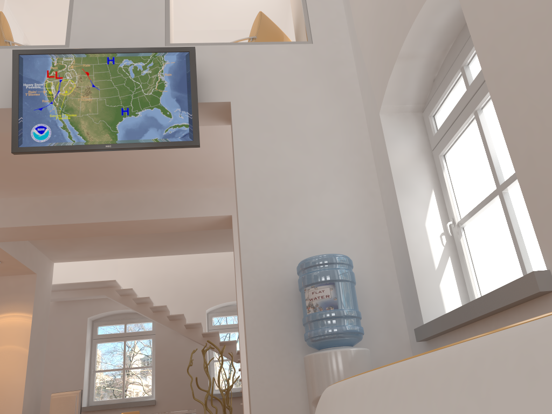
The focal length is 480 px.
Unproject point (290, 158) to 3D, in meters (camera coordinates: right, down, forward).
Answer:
(0.11, -0.39, 3.80)

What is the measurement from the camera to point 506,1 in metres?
2.01

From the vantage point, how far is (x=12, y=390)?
7013mm

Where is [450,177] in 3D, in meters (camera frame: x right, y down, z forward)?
(1.23, -0.21, 3.36)

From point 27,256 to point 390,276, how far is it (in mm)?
6092

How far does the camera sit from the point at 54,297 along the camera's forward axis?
8.81 m

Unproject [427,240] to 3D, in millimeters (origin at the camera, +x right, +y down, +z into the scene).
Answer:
(1041, 227, 3278)

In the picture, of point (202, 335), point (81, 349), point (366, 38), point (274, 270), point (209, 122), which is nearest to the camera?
point (274, 270)

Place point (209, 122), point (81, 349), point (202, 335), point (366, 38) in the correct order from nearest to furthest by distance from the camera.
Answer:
point (366, 38), point (209, 122), point (202, 335), point (81, 349)

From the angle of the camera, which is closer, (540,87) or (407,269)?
(540,87)

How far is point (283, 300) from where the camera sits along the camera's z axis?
3.34 meters

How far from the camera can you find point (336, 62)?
13.9 feet

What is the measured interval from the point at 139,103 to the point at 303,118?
51.9 inches

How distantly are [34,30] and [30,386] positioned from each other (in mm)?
5521

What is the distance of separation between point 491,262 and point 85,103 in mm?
3187

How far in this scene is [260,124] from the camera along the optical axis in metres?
3.91

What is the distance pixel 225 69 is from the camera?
4.10m

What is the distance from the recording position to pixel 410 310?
10.7 feet

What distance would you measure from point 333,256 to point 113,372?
956cm

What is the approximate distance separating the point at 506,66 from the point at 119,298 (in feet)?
27.0

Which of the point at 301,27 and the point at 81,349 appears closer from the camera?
the point at 301,27

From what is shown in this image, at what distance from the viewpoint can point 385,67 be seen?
3.48 m

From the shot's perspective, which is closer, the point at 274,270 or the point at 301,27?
the point at 274,270
